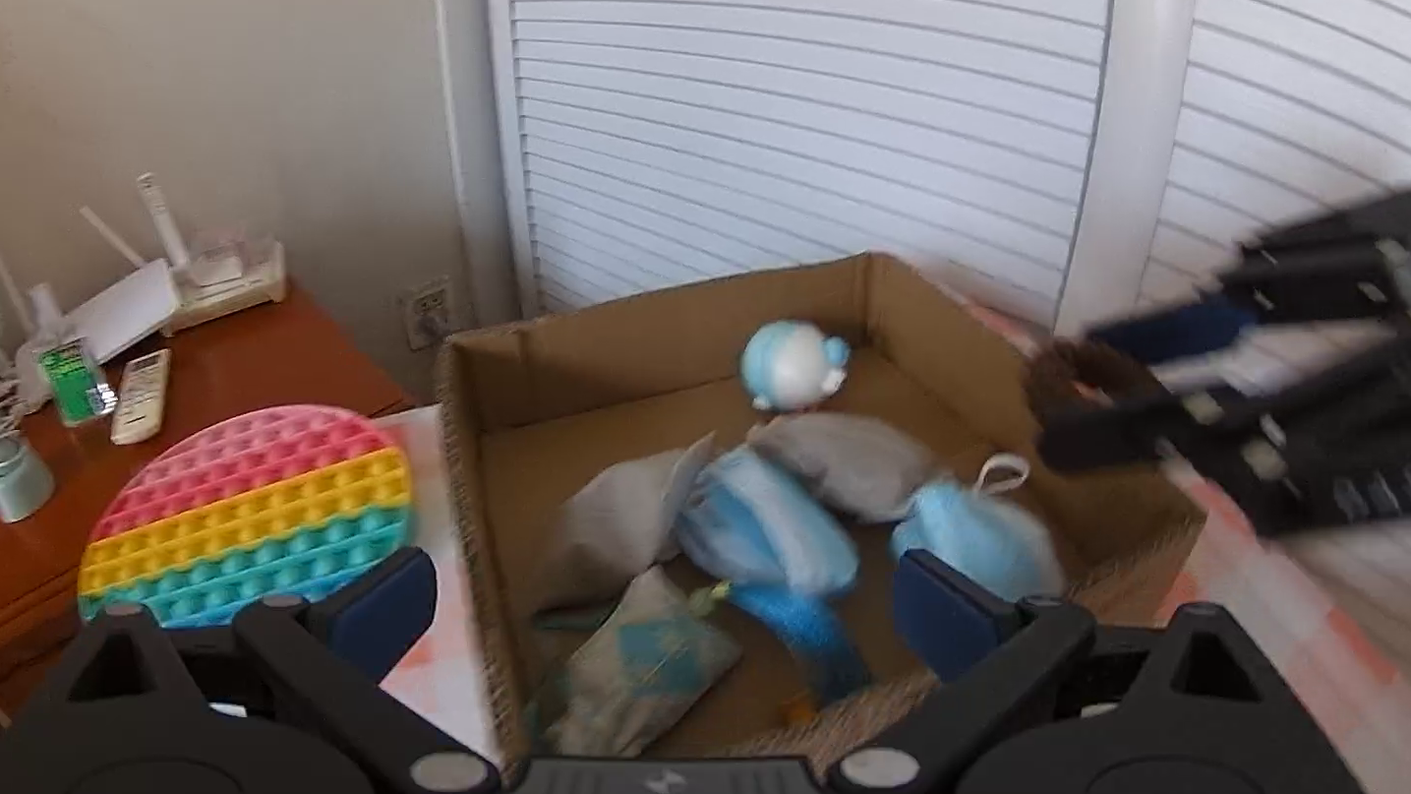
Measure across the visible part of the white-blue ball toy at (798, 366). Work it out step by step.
Physical size: about 5.5 cm
Opposite edges: (739, 366), (848, 366)
Size in the image = 848 - 739 = 109 px
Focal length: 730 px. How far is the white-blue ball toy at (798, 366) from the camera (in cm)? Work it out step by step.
Distance = focal length * physical size / size in the image = 730 * 5.5 / 109 = 36.8 cm
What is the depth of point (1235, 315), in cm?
15.9
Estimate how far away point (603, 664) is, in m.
0.23
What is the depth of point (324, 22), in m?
0.72
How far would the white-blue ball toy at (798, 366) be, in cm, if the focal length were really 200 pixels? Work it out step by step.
Distance = focal length * physical size / size in the image = 200 * 5.5 / 109 = 10.1 cm
